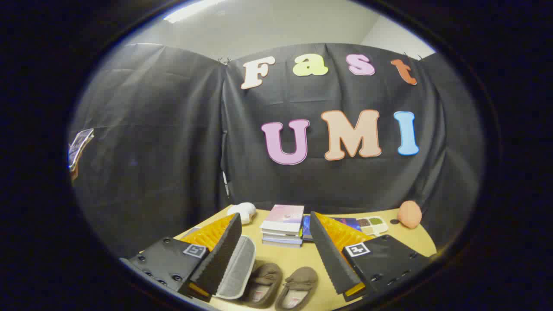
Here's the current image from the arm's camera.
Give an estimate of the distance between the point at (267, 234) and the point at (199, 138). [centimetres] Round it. 83 cm
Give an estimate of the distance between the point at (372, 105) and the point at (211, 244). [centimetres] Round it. 102 cm
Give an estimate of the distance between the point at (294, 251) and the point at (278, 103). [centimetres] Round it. 99 cm
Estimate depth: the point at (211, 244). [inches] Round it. 3 in
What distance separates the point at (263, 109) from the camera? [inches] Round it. 38 in
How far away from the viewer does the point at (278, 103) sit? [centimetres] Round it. 92 cm
